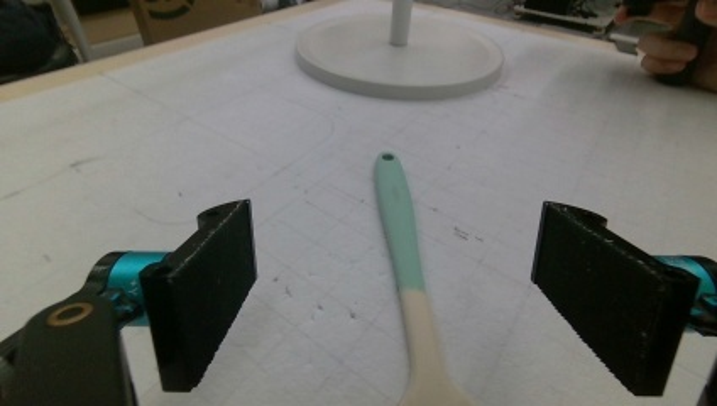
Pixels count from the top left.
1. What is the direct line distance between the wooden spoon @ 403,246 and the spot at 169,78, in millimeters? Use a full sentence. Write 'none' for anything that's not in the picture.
The distance from the wooden spoon @ 403,246 to the spot at 169,78 is 271 millimeters.
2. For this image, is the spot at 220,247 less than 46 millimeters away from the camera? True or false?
False
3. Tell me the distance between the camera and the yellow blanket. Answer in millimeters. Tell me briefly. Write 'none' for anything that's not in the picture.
none
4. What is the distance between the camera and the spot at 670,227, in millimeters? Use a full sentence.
Relative to the camera, the spot at 670,227 sits at a depth of 200 millimeters.
